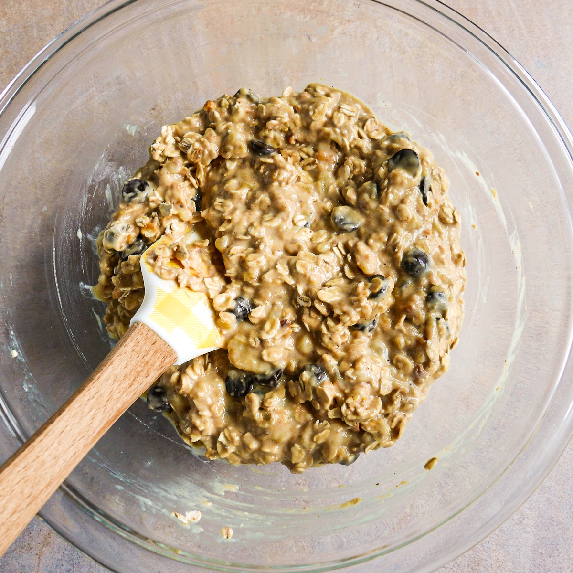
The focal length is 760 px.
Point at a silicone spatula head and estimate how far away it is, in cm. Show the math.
Location: (177, 312)
Edge pixels: (140, 259), (204, 353)
Size in the image = sqrt((204 - 140)**2 + (353 - 259)**2) = 114 px
True size ~ 4.8 cm
Depth = focal length * true size / size in the image = 760 * 4.8 / 114 = 32.0 cm
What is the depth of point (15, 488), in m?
0.288
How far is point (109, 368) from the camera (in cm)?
31.4
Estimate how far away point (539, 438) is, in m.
0.374
